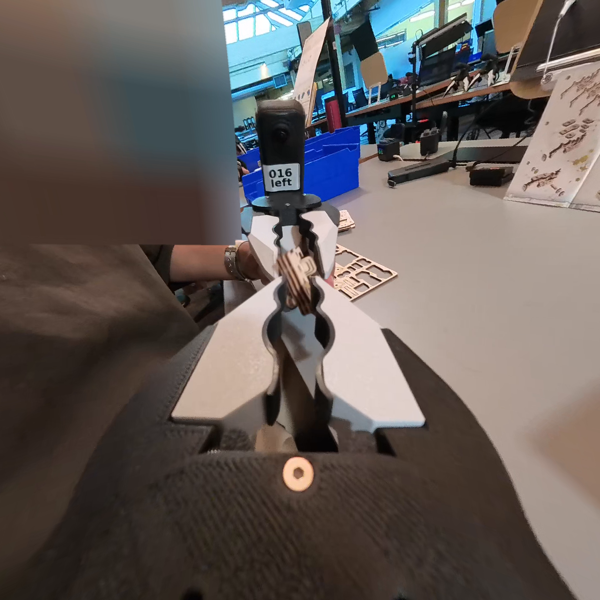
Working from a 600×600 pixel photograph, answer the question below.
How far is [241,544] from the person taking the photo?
0.135 feet

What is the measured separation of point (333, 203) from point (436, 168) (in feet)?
0.809

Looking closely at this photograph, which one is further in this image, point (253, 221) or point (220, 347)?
point (253, 221)

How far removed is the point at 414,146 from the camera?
89.0 cm

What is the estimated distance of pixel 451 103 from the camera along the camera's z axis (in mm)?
1916

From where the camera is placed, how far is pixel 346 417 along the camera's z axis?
0.069 metres

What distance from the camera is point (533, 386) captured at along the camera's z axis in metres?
0.183

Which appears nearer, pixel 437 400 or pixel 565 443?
pixel 437 400

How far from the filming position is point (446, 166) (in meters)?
0.584

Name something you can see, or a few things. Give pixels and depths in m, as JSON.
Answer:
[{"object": "blue bin", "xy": [327, 162], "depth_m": 0.617}, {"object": "stand", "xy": [297, 281], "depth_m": 0.161}]

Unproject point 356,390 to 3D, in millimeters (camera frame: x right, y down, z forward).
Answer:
(16, 25, 71)

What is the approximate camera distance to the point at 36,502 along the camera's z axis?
146mm

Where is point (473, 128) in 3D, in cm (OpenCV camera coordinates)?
(126.0, -124.0, 182.4)

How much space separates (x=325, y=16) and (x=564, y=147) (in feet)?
5.400

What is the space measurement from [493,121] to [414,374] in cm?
247.5

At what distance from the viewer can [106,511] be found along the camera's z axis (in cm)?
4.8

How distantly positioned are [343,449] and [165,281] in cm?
39.2

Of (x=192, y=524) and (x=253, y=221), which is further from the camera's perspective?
(x=253, y=221)
